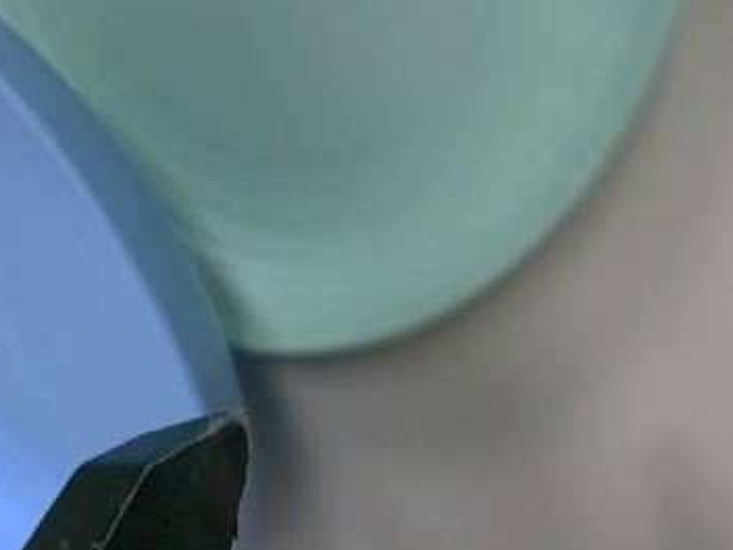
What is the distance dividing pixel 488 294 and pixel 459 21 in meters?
0.06

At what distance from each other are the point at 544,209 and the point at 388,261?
42 mm

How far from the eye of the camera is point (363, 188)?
0.663 feet

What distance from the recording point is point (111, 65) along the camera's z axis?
22.7cm

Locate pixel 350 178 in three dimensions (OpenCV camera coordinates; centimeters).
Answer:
(-0.3, -2.3, 20.3)

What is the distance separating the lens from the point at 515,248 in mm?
184

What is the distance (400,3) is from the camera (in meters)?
0.19

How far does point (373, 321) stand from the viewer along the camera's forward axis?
20.5cm

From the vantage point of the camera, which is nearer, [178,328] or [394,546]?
[178,328]

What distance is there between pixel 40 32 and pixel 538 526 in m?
0.18

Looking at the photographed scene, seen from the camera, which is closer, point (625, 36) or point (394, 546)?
point (625, 36)

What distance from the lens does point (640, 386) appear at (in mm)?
181

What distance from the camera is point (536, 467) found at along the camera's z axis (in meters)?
0.20

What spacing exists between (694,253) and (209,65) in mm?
125

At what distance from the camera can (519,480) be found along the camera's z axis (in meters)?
0.20

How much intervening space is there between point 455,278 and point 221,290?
0.07m

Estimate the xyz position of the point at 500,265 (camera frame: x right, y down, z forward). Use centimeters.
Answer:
(3.1, -0.2, 18.6)

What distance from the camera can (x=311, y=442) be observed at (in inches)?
8.95

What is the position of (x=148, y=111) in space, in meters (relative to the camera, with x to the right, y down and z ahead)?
(-0.055, -0.042, 0.225)

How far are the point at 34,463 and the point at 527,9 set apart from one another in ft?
0.68
